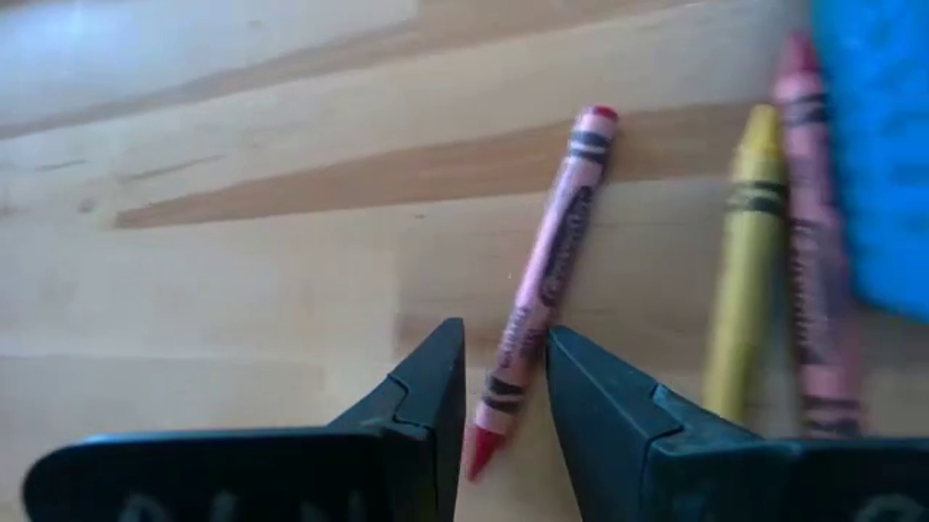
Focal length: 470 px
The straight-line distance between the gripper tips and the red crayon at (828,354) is 6.3 centimetres.
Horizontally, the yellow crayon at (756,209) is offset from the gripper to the right.
